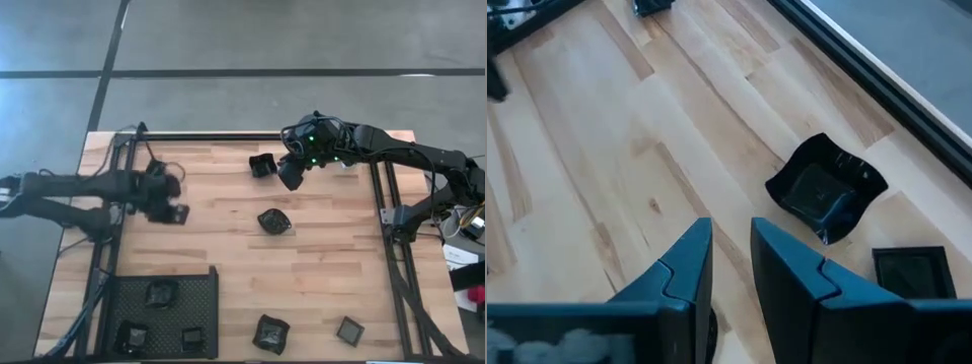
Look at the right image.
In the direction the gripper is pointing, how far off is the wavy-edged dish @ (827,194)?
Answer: About 22.0 centimetres.
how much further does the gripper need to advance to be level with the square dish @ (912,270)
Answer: Roughly 15.7 centimetres ahead of the tips.
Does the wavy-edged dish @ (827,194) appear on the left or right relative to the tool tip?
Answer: Right for the wavy-edged dish @ (827,194).
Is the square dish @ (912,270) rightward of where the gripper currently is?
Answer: Yes
